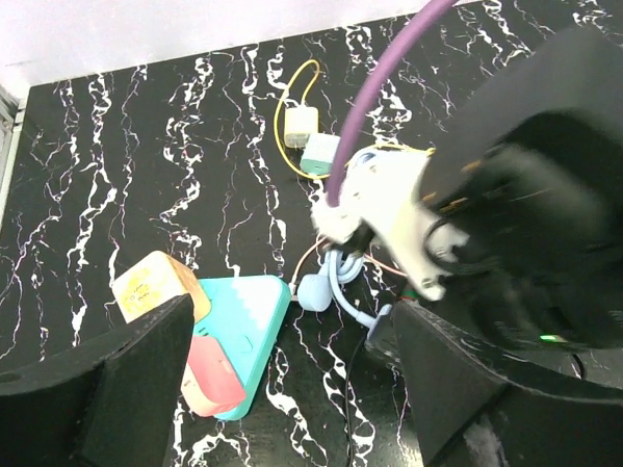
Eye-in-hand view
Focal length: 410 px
The white adapter located at 302,119 or the tan cube located at 158,278: which one is nearer the fingertips?
the tan cube
